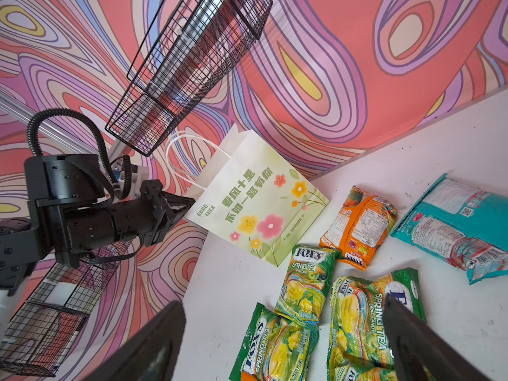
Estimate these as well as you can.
- tool tip to the green packet at (306,286): 14in.
- gripper tip distance to the teal packet at (484,230): 13in.
- the orange packet at (361,226) side-to-side offset from the gripper axis: Right 6in.
- remaining fingertip advance to the orange packet at (361,226): 11in.
